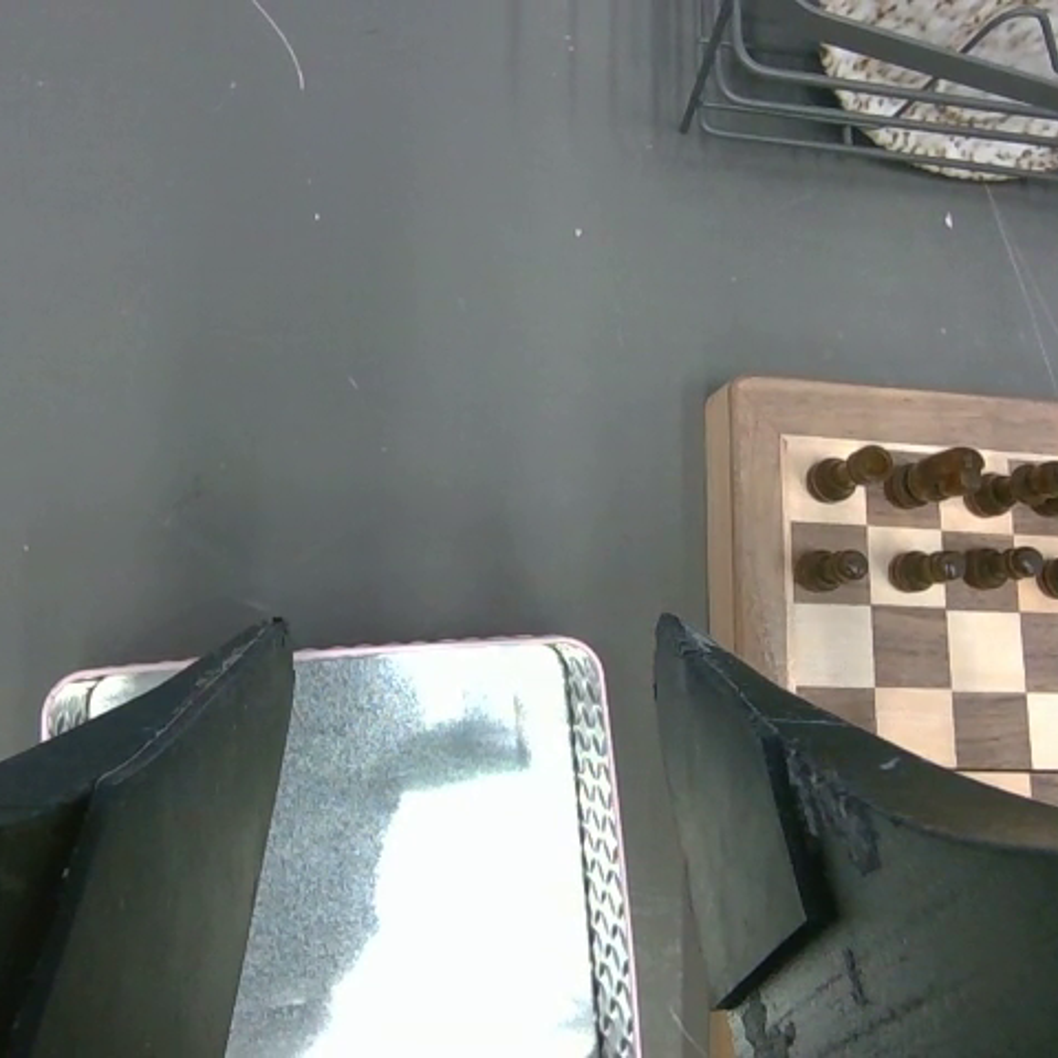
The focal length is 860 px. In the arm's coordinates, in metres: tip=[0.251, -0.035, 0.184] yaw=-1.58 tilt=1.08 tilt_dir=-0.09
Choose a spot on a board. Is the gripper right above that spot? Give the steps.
Board: pixel (1021, 688)
Where the gripper would land: (405, 675)
Offset right in the image: about 0.227 m
Offset up in the image: about -0.005 m
Image right, in the arm's axes = (cos(yaw), sin(yaw)) = (cos(-1.58), sin(-1.58)) = (-0.009, -1.000)
Image up, in the arm's axes = (-sin(yaw), cos(yaw)) = (1.000, -0.009)
Move = offset right * image right + offset up * image up = 0.227 * (-0.009, -1.000) + (-0.005) * (1.000, -0.009) = (-0.007, -0.227) m
Goal = tip + move = (0.251, -0.035) + (-0.007, -0.227) = (0.244, -0.262) m
Distance to move = sqrt((-0.007)^2 + (-0.227)^2) = 0.227 m
Lined up (within 0.02 m)? 0.227 >= 0.02, so no
